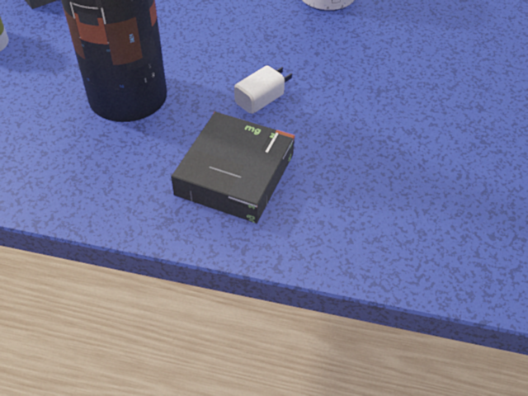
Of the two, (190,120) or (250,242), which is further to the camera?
(190,120)

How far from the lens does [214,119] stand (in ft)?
1.804

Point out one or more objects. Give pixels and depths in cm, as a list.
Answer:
- charger (260, 88): 57.9 cm

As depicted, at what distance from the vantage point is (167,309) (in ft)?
4.292

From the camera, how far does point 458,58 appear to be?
0.651 metres

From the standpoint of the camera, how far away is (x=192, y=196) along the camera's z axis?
1.696ft

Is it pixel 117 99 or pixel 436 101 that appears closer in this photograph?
pixel 117 99

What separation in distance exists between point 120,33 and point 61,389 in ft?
2.927

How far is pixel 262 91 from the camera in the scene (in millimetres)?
579

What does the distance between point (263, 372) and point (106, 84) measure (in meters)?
0.820

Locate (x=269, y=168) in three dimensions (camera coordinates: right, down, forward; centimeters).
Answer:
(0.4, -2.4, 51.4)

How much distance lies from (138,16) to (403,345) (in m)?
0.960

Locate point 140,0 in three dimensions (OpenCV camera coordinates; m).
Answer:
(-0.099, -0.158, 0.501)

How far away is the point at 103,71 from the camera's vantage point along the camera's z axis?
1.760 feet

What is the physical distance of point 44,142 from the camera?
0.564m

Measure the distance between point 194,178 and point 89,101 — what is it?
0.503ft

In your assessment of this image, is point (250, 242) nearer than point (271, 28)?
Yes

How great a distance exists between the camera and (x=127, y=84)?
0.549 meters
